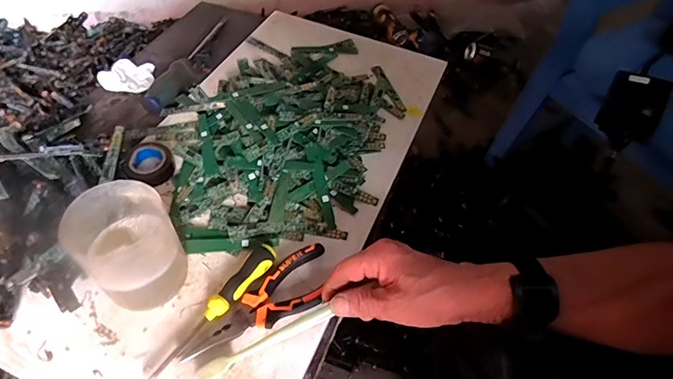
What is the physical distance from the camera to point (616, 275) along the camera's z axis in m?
0.343

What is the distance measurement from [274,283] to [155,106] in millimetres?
282

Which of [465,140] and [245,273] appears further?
[465,140]

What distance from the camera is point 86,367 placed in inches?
14.06

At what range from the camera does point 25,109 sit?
3.377 feet

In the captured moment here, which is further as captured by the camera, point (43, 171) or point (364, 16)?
point (364, 16)

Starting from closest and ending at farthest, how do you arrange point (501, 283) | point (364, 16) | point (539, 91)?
point (501, 283) < point (539, 91) < point (364, 16)

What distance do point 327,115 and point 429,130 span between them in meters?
0.636

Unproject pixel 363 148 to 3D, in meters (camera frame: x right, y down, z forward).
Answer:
(0.032, -0.049, 0.523)

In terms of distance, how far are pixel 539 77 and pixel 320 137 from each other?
41.9cm

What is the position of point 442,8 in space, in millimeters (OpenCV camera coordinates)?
(312, -531, 1277)

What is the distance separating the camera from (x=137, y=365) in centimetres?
36.2

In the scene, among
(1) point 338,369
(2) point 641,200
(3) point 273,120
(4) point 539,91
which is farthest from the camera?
(2) point 641,200

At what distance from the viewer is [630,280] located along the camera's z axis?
13.28 inches

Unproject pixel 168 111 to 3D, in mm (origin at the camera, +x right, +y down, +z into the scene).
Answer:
(-215, -100, 557)

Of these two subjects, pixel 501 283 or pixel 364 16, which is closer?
pixel 501 283

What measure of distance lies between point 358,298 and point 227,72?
0.394 meters

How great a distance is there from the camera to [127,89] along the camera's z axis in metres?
0.571

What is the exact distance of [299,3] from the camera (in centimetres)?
128.3

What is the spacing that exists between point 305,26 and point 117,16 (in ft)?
2.611

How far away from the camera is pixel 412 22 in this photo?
50.45 inches

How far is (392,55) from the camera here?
0.620 metres

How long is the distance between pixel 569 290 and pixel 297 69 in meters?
0.427
